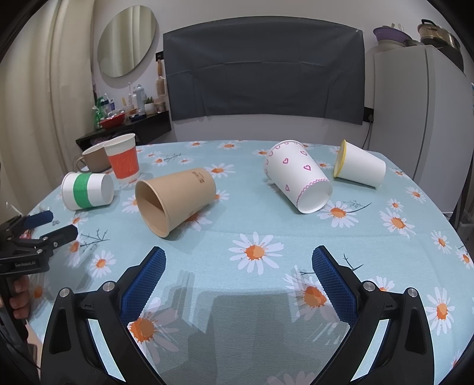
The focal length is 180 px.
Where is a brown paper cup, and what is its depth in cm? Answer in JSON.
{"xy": [166, 199], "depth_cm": 17.3}
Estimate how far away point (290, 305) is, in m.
0.13
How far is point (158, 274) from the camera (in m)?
0.10
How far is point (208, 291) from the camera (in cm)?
14.5
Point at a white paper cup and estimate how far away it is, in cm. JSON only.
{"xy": [288, 165], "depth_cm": 22.8}
